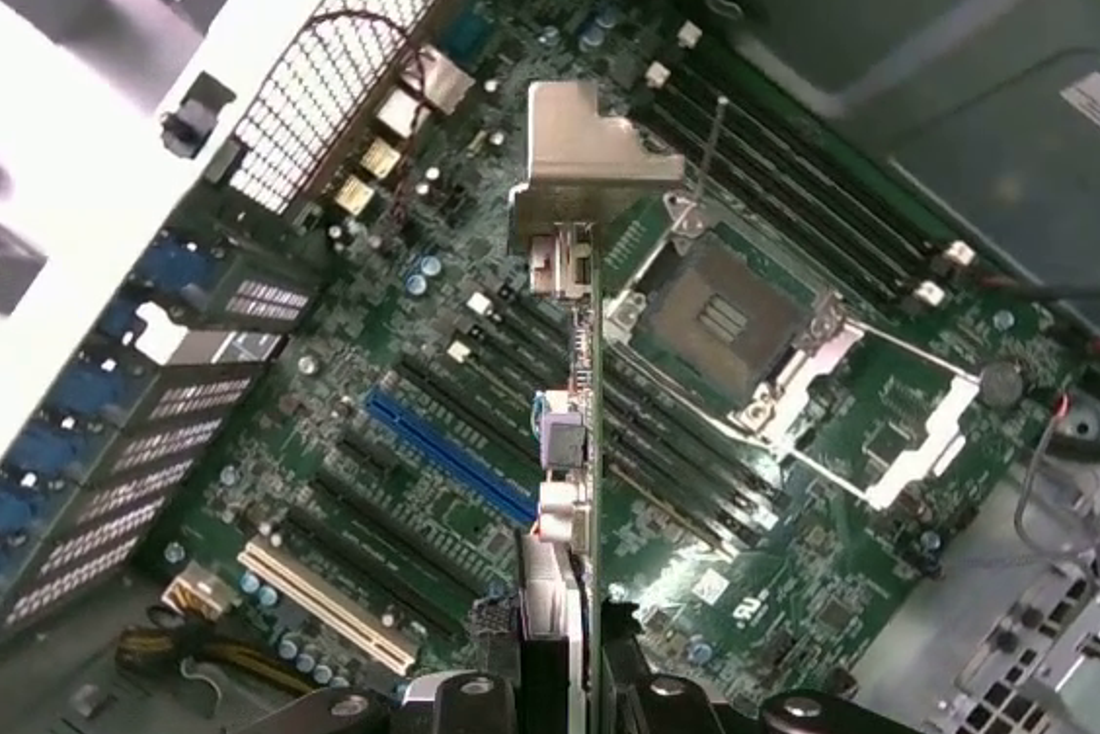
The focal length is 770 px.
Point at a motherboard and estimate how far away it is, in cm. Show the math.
Position in the image: (802, 313)
Edge pixels: (302, 210), (885, 622)
Size in pixels = √((885 − 302)² + (622 − 210)²) = 714 px
Actual size ≈ 30.1 cm
Distance from the camera = focal length × actual size / size in pixels = 770 × 30.1 / 714 = 32.5 cm
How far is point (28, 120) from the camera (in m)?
0.327
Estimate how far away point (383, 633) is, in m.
0.319
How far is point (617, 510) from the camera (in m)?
0.329
